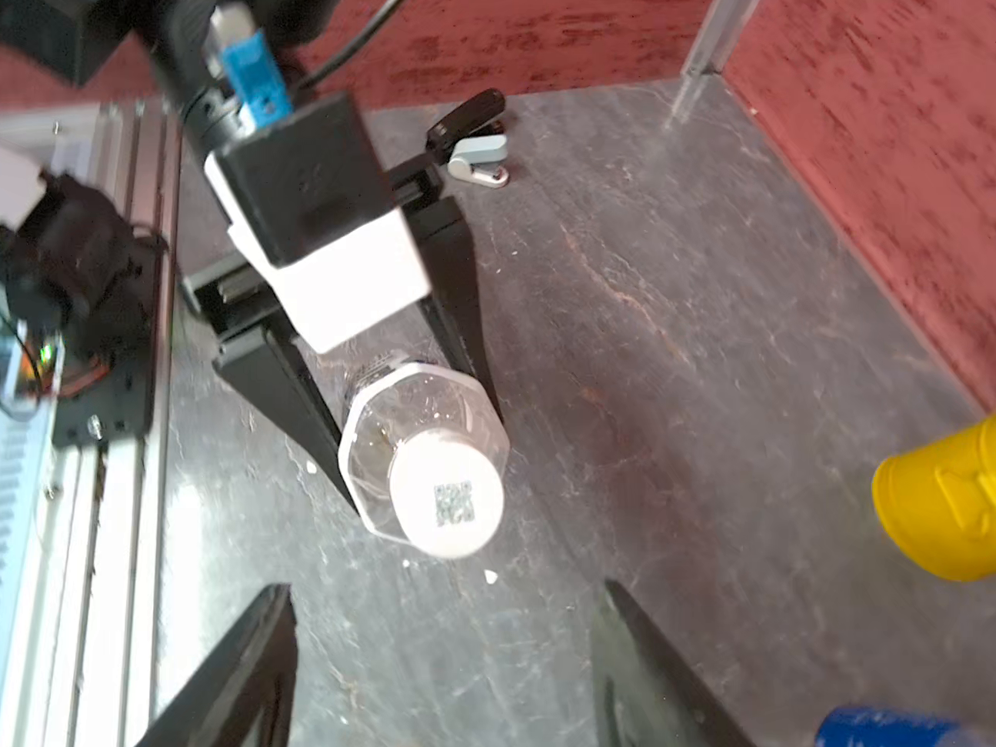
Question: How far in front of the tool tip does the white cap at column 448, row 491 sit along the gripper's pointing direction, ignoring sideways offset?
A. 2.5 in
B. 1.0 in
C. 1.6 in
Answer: C

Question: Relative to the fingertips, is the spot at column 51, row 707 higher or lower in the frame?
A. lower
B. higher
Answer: A

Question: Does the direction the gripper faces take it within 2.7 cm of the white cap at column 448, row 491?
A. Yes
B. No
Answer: A

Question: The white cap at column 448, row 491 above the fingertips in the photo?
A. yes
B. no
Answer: A

